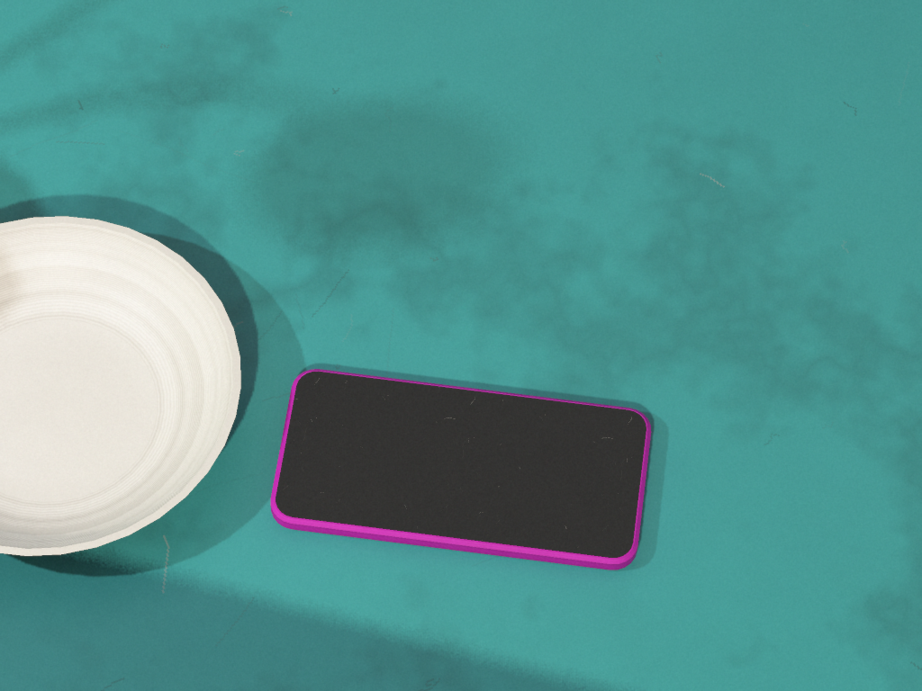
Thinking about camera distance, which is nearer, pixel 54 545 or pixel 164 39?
pixel 54 545

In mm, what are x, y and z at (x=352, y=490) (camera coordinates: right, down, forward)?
(-42, 56, 1131)

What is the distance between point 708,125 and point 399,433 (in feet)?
0.65

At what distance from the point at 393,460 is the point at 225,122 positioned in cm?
17.8

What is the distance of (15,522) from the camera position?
1121 mm

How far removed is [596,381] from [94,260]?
0.675ft

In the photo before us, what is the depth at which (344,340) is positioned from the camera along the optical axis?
3.852 feet

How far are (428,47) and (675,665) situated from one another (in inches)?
11.79

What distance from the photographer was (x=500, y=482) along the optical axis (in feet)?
3.72

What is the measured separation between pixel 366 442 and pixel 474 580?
7.0cm

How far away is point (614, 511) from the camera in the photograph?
44.42 inches

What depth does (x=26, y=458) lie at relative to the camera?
3.743 ft

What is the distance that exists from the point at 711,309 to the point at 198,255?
0.686 feet

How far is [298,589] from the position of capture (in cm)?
111.9

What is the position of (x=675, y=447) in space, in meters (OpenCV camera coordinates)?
(0.084, 0.040, 1.152)

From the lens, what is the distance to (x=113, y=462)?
1.14m

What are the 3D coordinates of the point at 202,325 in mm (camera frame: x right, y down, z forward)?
(-102, -8, 1155)

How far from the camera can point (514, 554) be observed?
1.12 m

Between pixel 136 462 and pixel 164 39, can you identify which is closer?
pixel 136 462

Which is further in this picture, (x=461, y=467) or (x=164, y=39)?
(x=164, y=39)

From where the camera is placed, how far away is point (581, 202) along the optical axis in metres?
1.21
